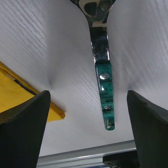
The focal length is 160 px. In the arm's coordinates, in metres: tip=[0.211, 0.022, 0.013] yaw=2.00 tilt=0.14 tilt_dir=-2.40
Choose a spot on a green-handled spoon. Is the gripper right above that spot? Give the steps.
Green-handled spoon: pixel (102, 53)
Spot straight below the gripper: (88, 93)
Error right in the image ~ 0.010 m
Error up in the image ~ 0.049 m
Image right, in the arm's axes = (cos(yaw), sin(yaw)) = (cos(2.00), sin(2.00)) = (-0.416, 0.909)
Image up, in the arm's axes = (-sin(yaw), cos(yaw)) = (-0.909, -0.416)
Move = error right * image right + error up * image up = 0.010 * (-0.416, 0.909) + 0.049 * (-0.909, -0.416) = (-0.049, -0.011) m
New position = tip + move = (0.211, 0.022) + (-0.049, -0.011) = (0.162, 0.011) m
Length of the move = sqrt((-0.049)**2 + (-0.011)**2) = 0.050 m
Lined up (within 0.02 m)? 0.050 >= 0.02, so no
